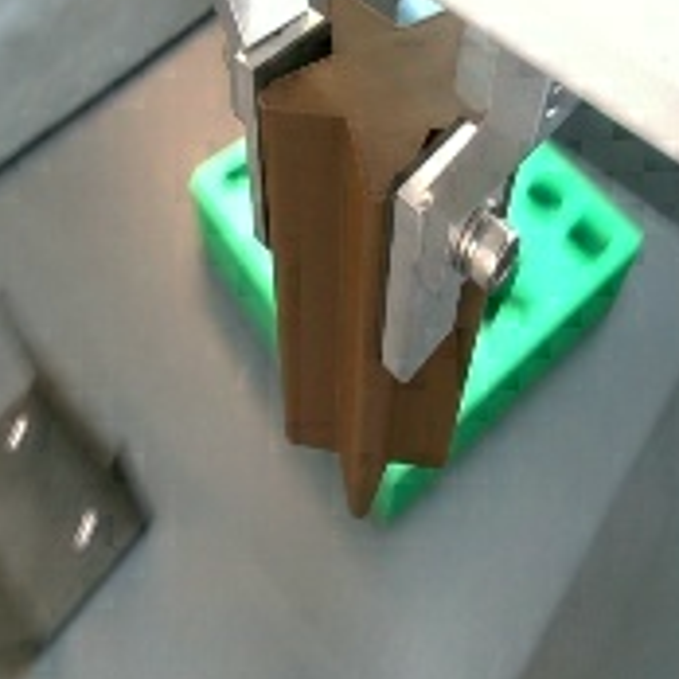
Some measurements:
Q1. What depth does the camera see the point at (380, 48) at? I need it in cm. Answer in a sentence.
A1. Its depth is about 13.7 centimetres.

Q2. Would you say the point at (423, 91) sits under 30 centimetres away from the camera? (Y/N)
A2. Y

Q3. Tell me the distance from the viewpoint to the point at (56, 255). I need it in cm. Tell me briefly.
A3. Approximately 47.5 centimetres.

Q4. Along the viewing direction, how far away is the point at (388, 204)? I need it in cm. Tell me briefly.
A4. Close to 10.9 centimetres.

Q5. Length of the straight line joining the point at (314, 337) and the point at (380, 48)? I need it in cm. Tell me briefly.
A5. Approximately 5.2 centimetres.

